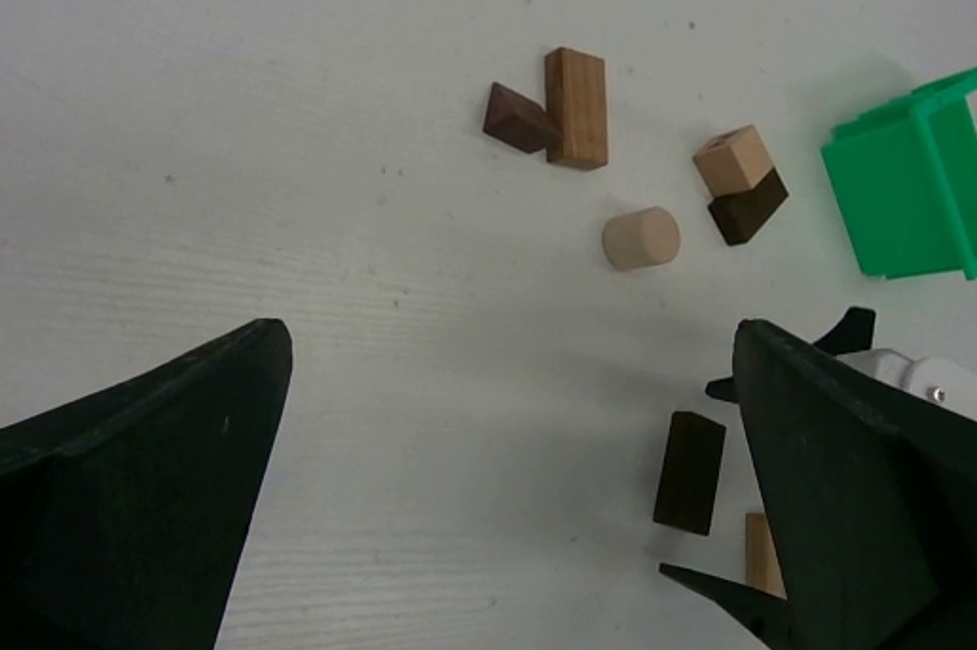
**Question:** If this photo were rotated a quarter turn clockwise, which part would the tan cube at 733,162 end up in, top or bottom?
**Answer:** bottom

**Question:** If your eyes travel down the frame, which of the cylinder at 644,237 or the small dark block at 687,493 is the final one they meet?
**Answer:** the small dark block

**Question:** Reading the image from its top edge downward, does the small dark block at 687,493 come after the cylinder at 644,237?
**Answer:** yes

